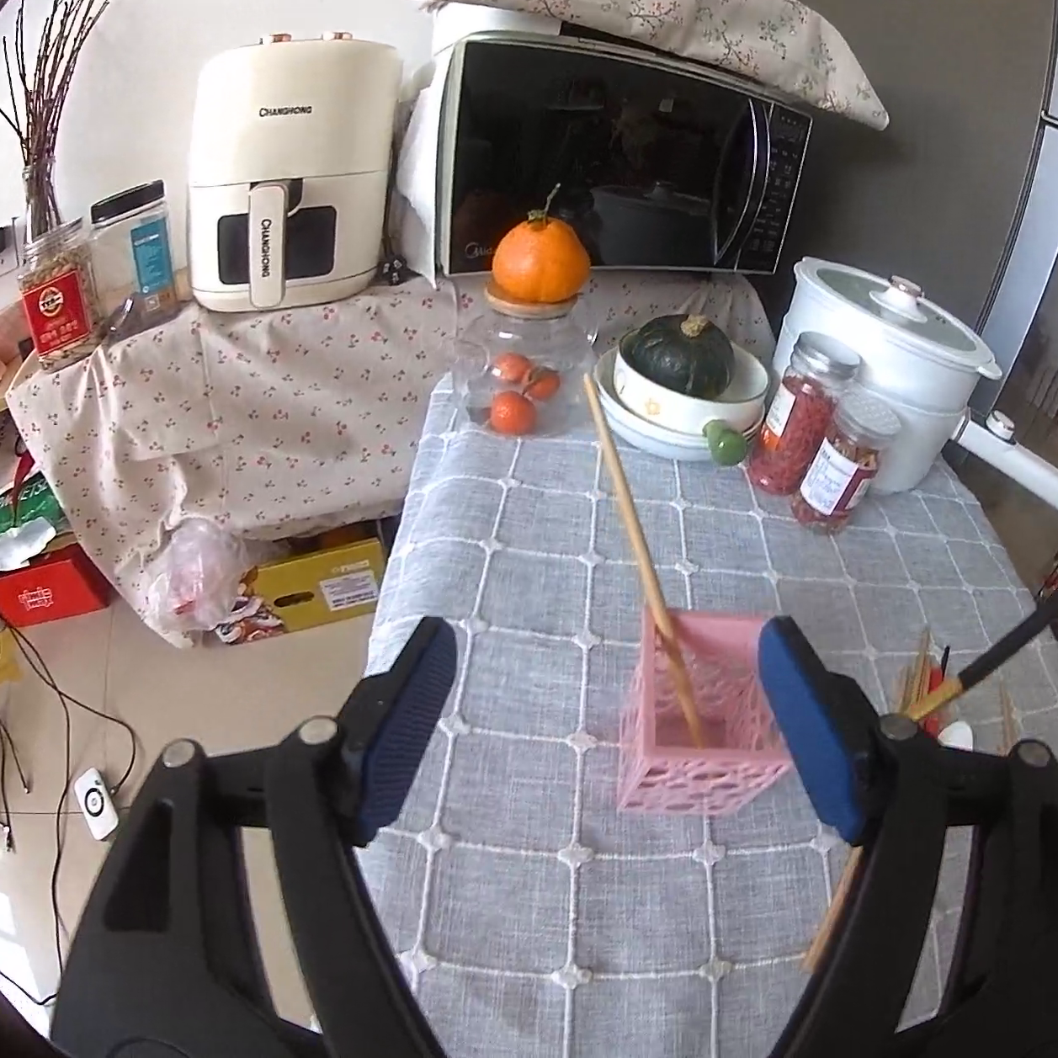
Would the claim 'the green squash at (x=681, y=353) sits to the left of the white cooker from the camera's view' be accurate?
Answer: yes
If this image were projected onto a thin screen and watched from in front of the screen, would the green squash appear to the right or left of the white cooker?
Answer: left
